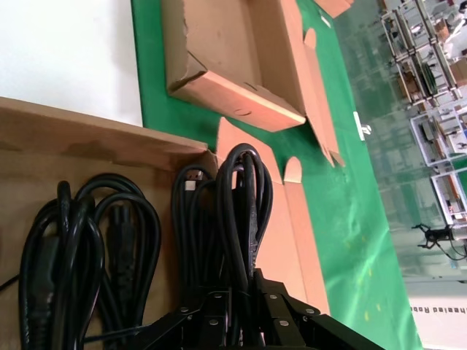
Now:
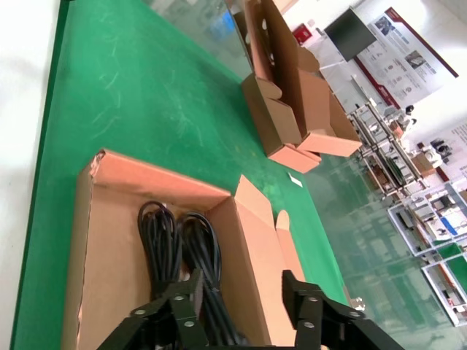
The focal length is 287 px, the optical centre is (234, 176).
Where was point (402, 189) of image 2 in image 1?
[431, 98]
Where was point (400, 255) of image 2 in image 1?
[414, 166]
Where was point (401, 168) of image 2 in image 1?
[436, 77]
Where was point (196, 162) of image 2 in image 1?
out of view
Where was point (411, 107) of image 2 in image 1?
[466, 3]
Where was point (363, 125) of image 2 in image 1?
[405, 25]
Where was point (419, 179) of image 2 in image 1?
[452, 88]
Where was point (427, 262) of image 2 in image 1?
[438, 173]
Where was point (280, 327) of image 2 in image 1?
[304, 83]
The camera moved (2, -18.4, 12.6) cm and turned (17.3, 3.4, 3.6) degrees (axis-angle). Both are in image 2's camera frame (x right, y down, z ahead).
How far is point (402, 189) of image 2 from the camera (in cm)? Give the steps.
In image 1: (431, 98)
Lens distortion: small
Without the rotation = (431, 98) rotated by (-17.3, -3.4, -3.6) degrees = (398, 177)
Shift in y = 177 - 189 = -12 px
Pixels from centre = 177 - 176 = 1 px
Depth = (focal length · move down - pixels from centre · move ahead) / shift = (287 · (-18.4) - 1 · 12.6) / (-12) = (-5280.8 - 12.6) / (-12) = -5293.4 / (-12) = 441.1 cm
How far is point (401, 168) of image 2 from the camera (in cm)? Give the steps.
In image 1: (436, 77)
Lens distortion: small
Without the rotation = (436, 77) rotated by (-17.3, -3.4, -3.6) degrees = (397, 159)
Shift in y = 159 - 168 = -9 px, too small to triangulate
Estimated depth ≈ 441.2 cm
